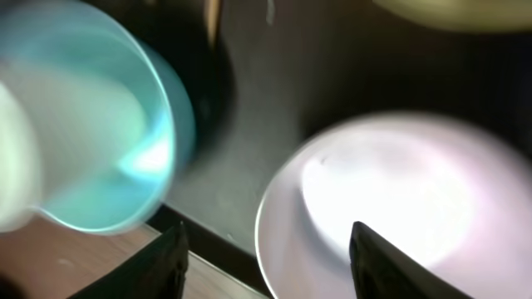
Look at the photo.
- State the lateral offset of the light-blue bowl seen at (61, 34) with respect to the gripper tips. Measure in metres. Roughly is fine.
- Close to 0.11 meters left.
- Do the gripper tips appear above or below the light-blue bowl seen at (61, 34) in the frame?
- The gripper tips appear below the light-blue bowl seen at (61, 34) in the frame.
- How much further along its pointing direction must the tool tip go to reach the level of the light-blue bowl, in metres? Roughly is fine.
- The light-blue bowl is 0.08 meters ahead.
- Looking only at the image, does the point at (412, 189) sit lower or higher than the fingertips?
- In the image, the point at (412, 189) appears higher than the fingertips.
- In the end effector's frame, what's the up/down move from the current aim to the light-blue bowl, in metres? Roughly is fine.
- 0.07 meters up in the tool frame.
